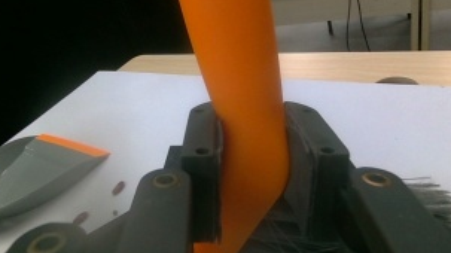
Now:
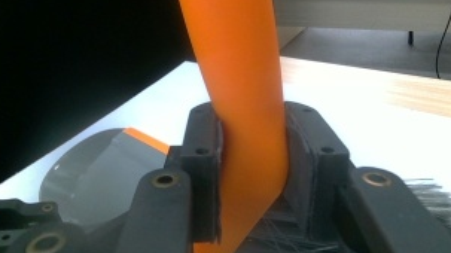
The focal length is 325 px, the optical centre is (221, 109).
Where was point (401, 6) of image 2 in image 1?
[310, 1]
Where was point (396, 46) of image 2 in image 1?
[319, 37]
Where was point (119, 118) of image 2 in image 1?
[36, 130]
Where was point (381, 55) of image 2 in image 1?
[307, 47]
